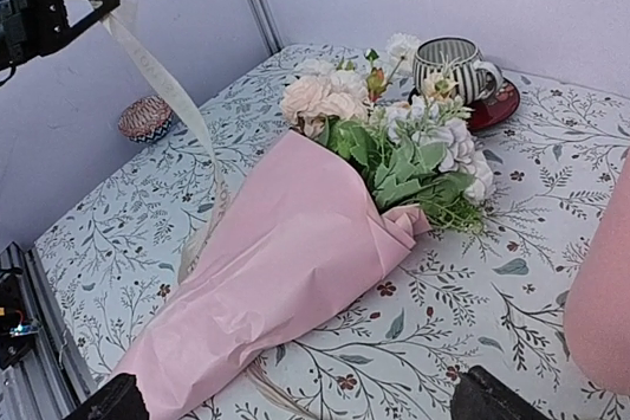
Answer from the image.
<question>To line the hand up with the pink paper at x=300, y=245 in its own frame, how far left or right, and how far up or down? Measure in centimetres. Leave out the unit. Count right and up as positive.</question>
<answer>[0.5, -9.6]</answer>
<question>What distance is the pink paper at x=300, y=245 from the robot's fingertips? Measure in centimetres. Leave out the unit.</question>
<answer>24.0</answer>
